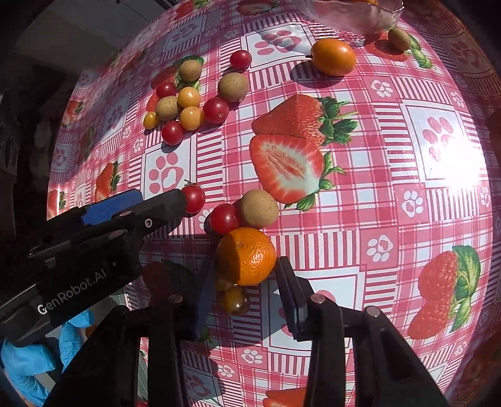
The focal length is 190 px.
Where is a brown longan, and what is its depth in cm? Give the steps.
Location: (259, 208)
Edges: (239, 209), (279, 209)
Span in the image = 279 - 239 = 40 px
Actual span ≈ 2.5 cm
Depth = focal length · actual span / span in the image = 190 · 2.5 / 40 = 11.9 cm
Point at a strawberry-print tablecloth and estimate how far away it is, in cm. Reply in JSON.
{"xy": [359, 194], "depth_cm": 11.4}
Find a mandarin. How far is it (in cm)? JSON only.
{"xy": [246, 255], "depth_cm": 10.7}
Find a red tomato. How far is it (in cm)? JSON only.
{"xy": [224, 218], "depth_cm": 12.9}
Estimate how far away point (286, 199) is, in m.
0.132
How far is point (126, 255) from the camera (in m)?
0.064
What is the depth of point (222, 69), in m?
0.158
